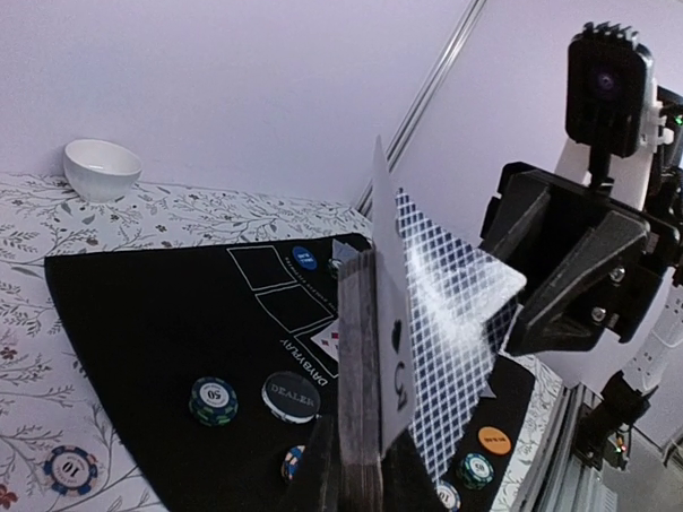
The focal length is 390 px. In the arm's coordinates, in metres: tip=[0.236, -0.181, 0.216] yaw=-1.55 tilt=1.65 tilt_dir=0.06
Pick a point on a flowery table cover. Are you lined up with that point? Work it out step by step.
Flowery table cover: pixel (51, 409)
Spot straight below the gripper: below the picture
Offset right in the picture ≈ -0.153 m
Offset up in the picture ≈ 0.078 m
Picture right, in the arm's axes = (cos(yaw), sin(yaw)) = (cos(-1.55), sin(-1.55)) = (0.021, -1.000)
Picture up, in the arm's axes = (-sin(yaw), cos(yaw)) = (1.000, 0.021)
Move = offset right * picture right + offset up * picture up = -0.153 * (0.021, -1.000) + 0.078 * (1.000, 0.021) = (0.075, 0.155) m
Target = tip + move = (0.236, -0.181) + (0.075, 0.155) = (0.311, -0.026) m
Length of the move = sqrt(0.075^2 + 0.155^2) = 0.172 m
Lined up (within 0.02 m)? 0.172 >= 0.02, so no
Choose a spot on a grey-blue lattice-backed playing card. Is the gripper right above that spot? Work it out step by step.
Grey-blue lattice-backed playing card: pixel (460, 288)
Spot straight below the gripper: below the picture
Offset right in the picture ≈ 0.016 m
Offset up in the picture ≈ 0.033 m
Picture right, in the arm's axes = (cos(yaw), sin(yaw)) = (cos(-1.55), sin(-1.55)) = (0.021, -1.000)
Picture up, in the arm's axes = (-sin(yaw), cos(yaw)) = (1.000, 0.021)
Move = offset right * picture right + offset up * picture up = 0.016 * (0.021, -1.000) + 0.033 * (1.000, 0.021) = (0.033, -0.015) m
Target = tip + move = (0.236, -0.181) + (0.033, -0.015) = (0.269, -0.196) m
Length of the move = sqrt(0.033^2 + (-0.015)^2) = 0.036 m
Lined up (within 0.02 m)? 0.036 >= 0.02, so no
